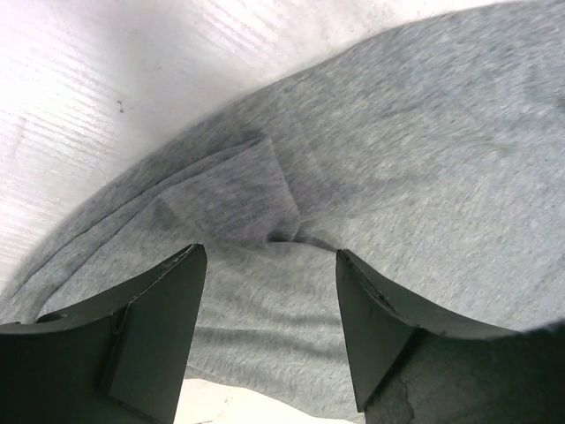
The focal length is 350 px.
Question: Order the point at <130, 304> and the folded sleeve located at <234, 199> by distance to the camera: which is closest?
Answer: the point at <130, 304>

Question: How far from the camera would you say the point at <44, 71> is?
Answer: 0.117 m

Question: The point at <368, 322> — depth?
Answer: 0.093 m

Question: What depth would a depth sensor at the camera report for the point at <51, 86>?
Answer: 0.120 m

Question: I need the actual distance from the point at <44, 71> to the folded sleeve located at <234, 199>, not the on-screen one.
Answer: 0.079 m

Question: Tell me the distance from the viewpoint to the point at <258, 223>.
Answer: 0.145 m

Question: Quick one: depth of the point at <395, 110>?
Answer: 0.161 m

